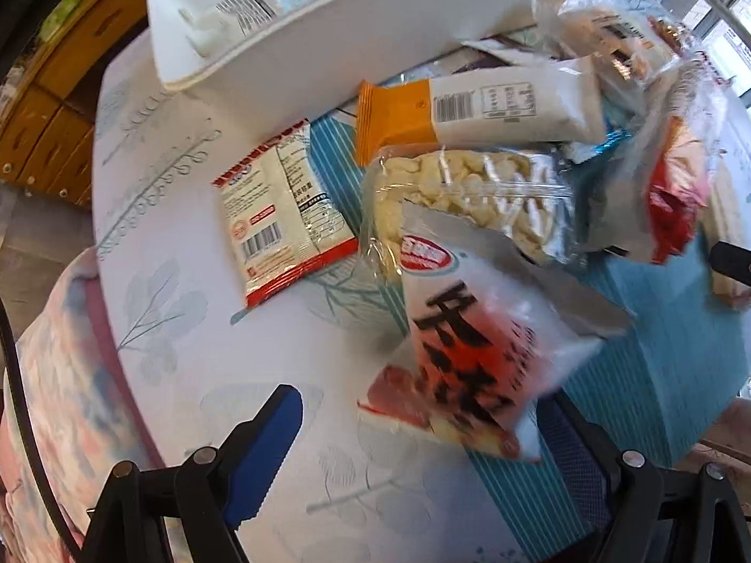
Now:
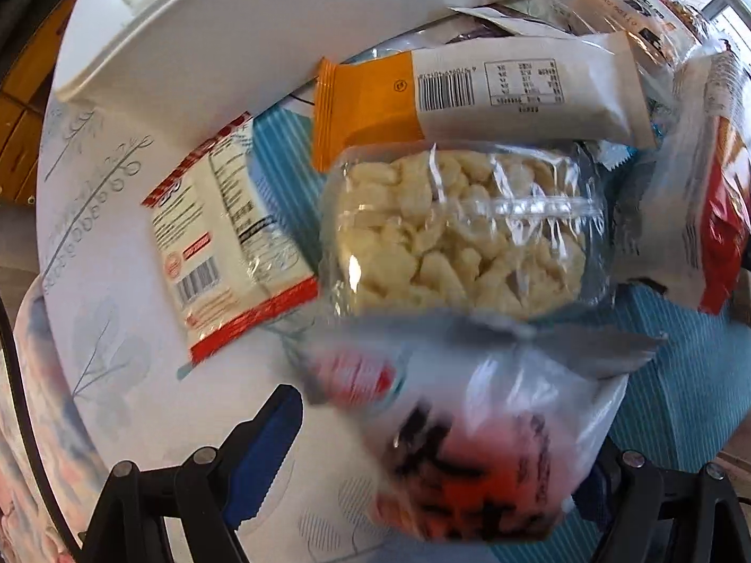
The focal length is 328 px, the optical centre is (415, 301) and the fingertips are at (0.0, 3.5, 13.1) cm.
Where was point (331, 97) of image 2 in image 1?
[369, 111]
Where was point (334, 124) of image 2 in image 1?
[371, 131]
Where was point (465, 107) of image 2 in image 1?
[466, 119]
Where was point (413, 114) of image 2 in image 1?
[430, 125]
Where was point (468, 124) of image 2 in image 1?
[469, 131]
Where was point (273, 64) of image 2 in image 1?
[324, 84]
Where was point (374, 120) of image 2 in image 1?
[401, 128]
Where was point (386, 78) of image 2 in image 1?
[410, 98]
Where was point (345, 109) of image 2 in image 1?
[380, 120]
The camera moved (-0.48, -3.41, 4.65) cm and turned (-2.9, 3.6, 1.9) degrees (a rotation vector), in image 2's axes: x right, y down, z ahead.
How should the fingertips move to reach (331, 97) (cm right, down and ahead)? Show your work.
Match in image 1: (369, 111)
Lens distortion: too large to triangulate
Estimated depth: about 13.3 cm
Right of the camera: about -4.1 cm
Down from the camera: about -9.9 cm
Offset = (right, down, depth) - fingertips = (-4.1, -9.9, 13.3) - (0.0, 3.5, 13.1) = (-4.1, -13.4, 0.2) cm
Between the fingers? no
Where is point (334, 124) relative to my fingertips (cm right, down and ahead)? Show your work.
Match in image 1: (371, 131)
Lens distortion: too large to triangulate
Estimated depth: about 13.2 cm
Right of the camera: about -3.8 cm
Down from the camera: about -8.2 cm
Offset = (right, down, depth) - fingertips = (-3.8, -8.2, 13.2) - (0.0, 3.5, 13.1) = (-3.8, -11.7, 0.1) cm
Between the fingers? no
